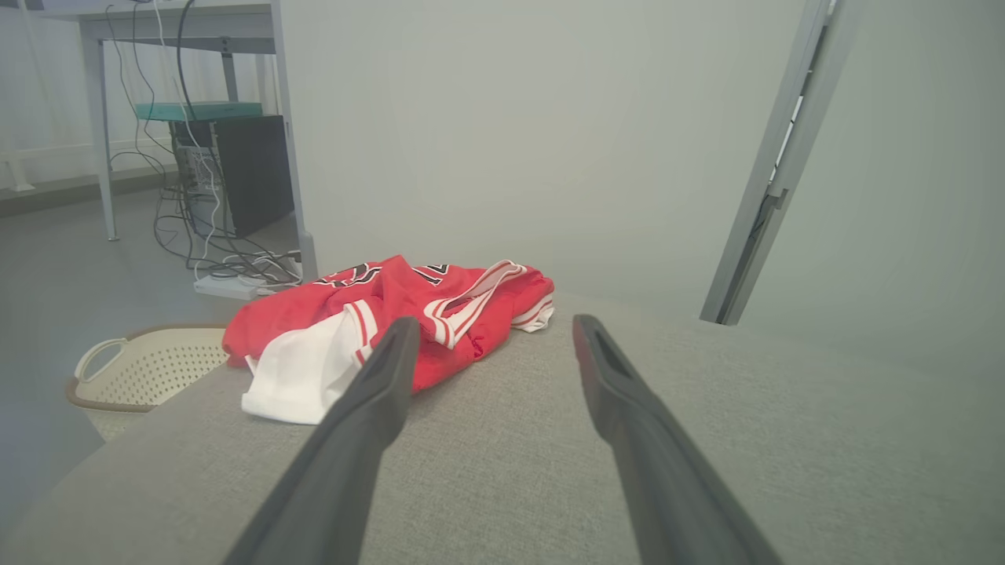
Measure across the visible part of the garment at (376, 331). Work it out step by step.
Physical size ≈ 27.1 cm
Edge pixels: (252, 371), (546, 278)
Size in pixels = √((546 − 252)² + (371 − 278)²) = 308 px
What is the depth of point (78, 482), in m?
0.217
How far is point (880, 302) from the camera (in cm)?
62.1
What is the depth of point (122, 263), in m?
1.258
